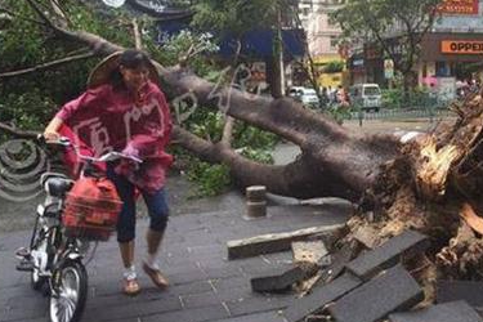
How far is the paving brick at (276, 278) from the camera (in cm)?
455.5
